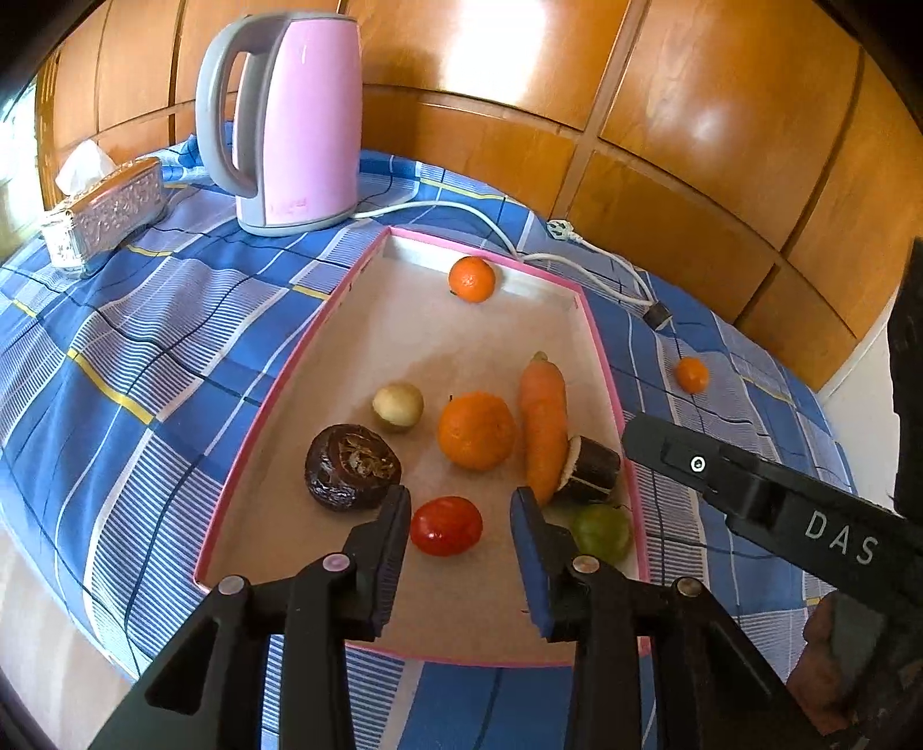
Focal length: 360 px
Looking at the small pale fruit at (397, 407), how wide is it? 2.6 cm
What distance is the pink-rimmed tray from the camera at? 19.6 cm
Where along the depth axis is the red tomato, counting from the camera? 13.9 cm
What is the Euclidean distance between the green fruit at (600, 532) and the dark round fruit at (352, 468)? 11.6 cm
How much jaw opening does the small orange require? 3.8 cm
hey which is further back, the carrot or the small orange the small orange
